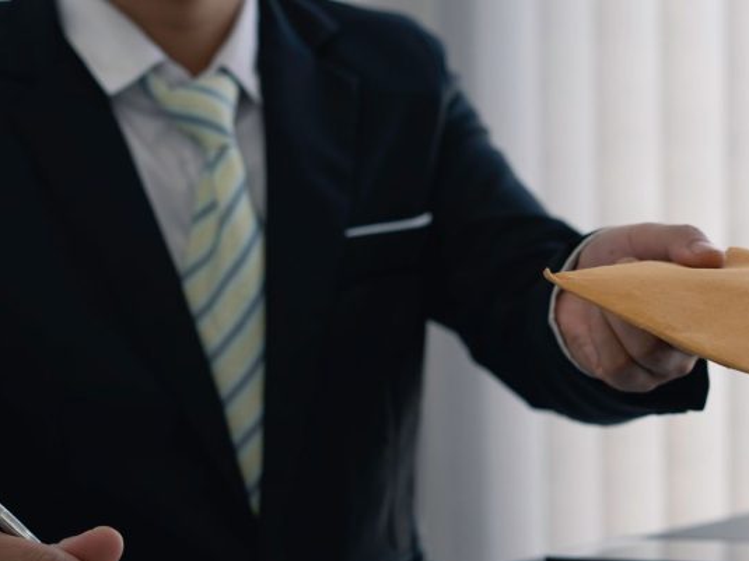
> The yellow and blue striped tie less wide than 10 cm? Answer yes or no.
Yes.
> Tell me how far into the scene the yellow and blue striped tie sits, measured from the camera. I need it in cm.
164 cm.
